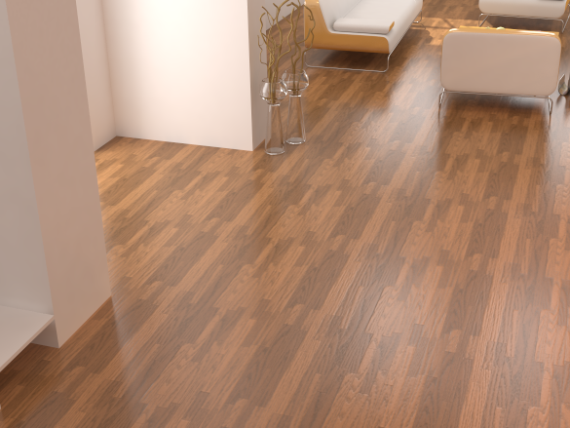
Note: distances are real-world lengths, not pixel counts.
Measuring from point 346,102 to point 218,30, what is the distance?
1.64 metres

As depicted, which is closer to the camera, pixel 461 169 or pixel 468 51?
pixel 461 169

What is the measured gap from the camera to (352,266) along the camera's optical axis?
4.77 metres

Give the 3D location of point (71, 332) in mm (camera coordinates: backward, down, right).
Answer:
(-4220, 576, -1034)

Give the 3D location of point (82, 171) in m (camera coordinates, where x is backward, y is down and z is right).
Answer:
(-4.12, -0.20, -0.96)

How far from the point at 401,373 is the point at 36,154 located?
188 centimetres

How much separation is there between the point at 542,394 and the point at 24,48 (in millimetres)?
2636

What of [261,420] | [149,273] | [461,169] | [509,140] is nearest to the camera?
[261,420]

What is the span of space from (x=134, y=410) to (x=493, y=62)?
4352 mm

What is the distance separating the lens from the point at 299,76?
6206mm

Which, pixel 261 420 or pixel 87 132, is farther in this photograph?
pixel 87 132

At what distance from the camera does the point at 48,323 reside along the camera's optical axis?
401 centimetres

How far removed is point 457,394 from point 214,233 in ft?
6.39

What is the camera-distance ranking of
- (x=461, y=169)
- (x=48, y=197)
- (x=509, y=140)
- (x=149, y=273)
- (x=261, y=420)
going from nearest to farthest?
(x=261, y=420), (x=48, y=197), (x=149, y=273), (x=461, y=169), (x=509, y=140)

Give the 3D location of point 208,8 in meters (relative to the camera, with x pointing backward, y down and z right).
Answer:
(-5.97, -1.42, -0.53)

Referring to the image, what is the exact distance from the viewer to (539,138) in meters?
6.45

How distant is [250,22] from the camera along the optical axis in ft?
19.6

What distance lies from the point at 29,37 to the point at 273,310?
1.77m

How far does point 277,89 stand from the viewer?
19.8 ft

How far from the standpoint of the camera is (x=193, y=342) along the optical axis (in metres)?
4.15

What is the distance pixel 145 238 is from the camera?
5123 millimetres

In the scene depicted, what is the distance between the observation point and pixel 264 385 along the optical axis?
12.6 feet

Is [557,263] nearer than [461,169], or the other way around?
[557,263]
